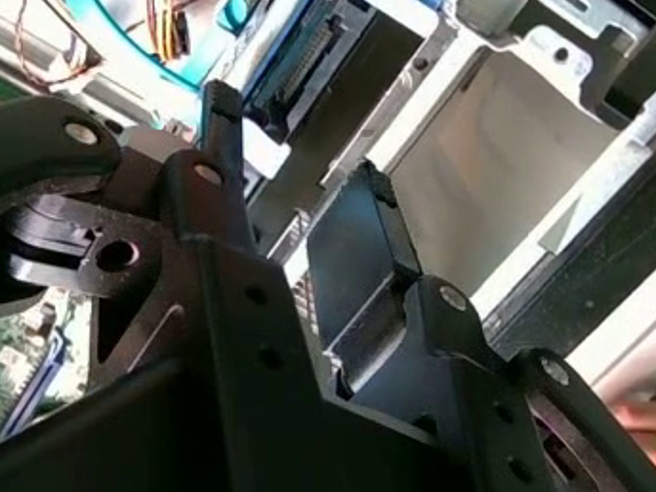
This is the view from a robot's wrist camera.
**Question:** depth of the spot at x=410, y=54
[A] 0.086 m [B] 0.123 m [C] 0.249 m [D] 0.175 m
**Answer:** [D]

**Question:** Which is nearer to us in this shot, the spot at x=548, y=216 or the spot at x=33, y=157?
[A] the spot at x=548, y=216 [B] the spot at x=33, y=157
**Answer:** [B]

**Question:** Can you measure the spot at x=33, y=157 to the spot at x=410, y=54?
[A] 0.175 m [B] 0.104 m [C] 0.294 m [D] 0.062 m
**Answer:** [B]

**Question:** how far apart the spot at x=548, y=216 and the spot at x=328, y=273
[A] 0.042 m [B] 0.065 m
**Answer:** [B]

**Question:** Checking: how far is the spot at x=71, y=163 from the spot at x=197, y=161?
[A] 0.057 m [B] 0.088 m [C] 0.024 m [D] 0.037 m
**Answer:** [C]

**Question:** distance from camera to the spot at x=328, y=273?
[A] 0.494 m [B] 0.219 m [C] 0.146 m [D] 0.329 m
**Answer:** [C]

